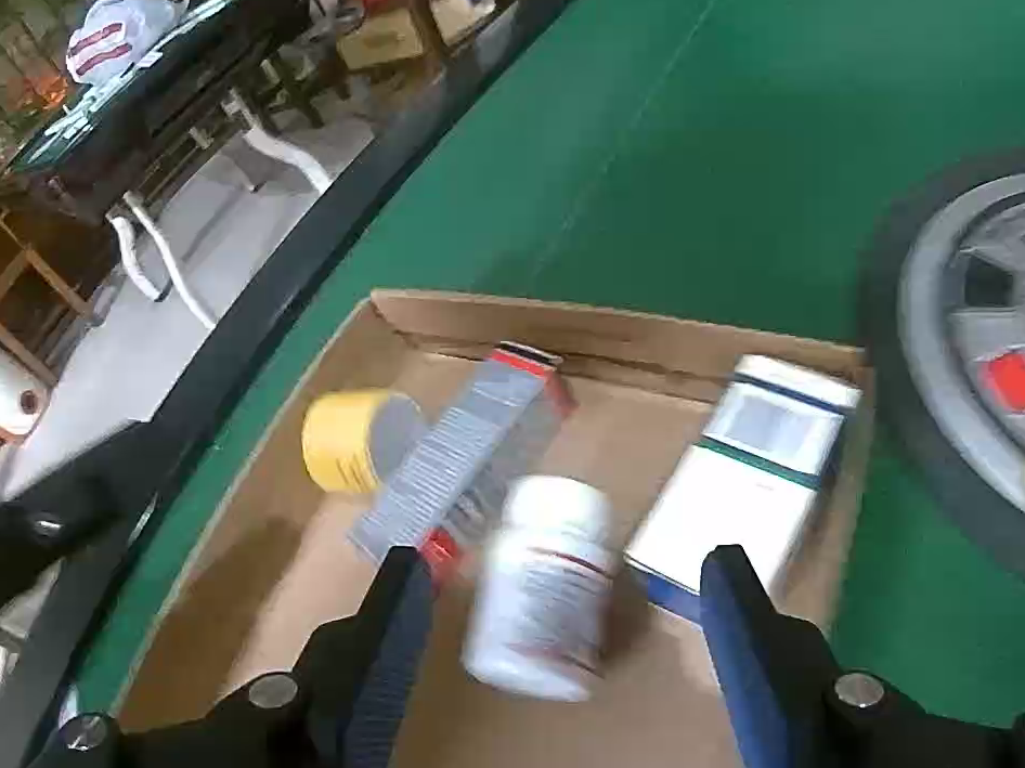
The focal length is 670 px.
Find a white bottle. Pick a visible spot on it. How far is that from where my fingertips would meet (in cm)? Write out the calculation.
Where the fingertips would meet: pixel (565, 581), depth ≈ 12.9 cm
White bottle: pixel (532, 638), depth ≈ 17.1 cm
Ahead = object depth - fingertip depth = 17.1 - 12.9 = 4.2 cm
Right of the fingertips ≈ -0.8 cm
Down from the fingertips ≈ 2.8 cm
Straight-line distance = √(ahead² + right² + down²) = √(4.2² + (-0.8)² + 2.8²) = 5.1 cm
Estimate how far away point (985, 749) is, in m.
0.06
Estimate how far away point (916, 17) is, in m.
0.35
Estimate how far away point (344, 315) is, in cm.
33.6
